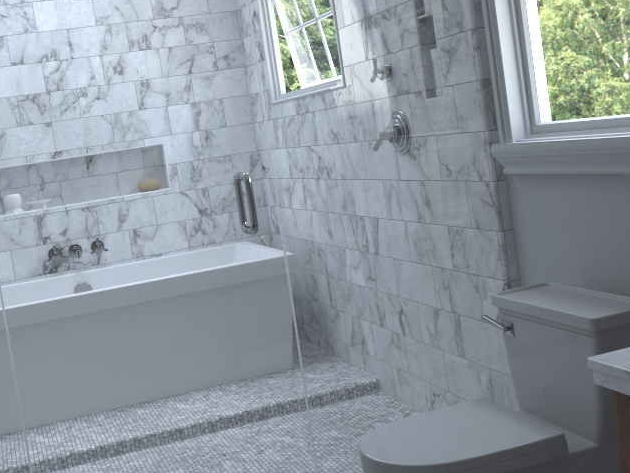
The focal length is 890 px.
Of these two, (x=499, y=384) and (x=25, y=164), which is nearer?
(x=499, y=384)

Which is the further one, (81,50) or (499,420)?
(81,50)

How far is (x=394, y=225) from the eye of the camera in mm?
5739

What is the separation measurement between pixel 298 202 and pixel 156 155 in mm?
1187

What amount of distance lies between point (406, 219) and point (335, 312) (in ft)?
2.87

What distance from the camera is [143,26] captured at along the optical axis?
6.97 metres

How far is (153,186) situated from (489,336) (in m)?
2.69

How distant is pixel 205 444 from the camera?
502 cm

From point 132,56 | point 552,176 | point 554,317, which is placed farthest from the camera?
point 132,56

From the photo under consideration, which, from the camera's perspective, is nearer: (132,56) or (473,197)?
(473,197)

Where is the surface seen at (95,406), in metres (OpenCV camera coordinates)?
(-1.34, 1.04, 5.37)

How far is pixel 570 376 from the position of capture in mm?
2295

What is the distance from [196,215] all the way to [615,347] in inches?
185

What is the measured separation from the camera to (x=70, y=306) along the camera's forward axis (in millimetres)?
5401

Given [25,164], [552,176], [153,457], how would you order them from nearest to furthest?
[552,176]
[153,457]
[25,164]

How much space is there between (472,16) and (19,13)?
4958 mm

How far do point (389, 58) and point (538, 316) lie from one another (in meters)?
3.95

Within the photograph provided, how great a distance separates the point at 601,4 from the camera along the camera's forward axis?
13.7m

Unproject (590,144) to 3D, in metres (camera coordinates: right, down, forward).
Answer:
(0.72, -0.24, 2.39)

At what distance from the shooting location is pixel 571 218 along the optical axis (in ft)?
8.55

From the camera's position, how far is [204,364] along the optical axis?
5.62m

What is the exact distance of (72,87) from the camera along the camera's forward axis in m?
6.63

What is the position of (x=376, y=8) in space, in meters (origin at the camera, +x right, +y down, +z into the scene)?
(0.43, -1.60, 6.20)
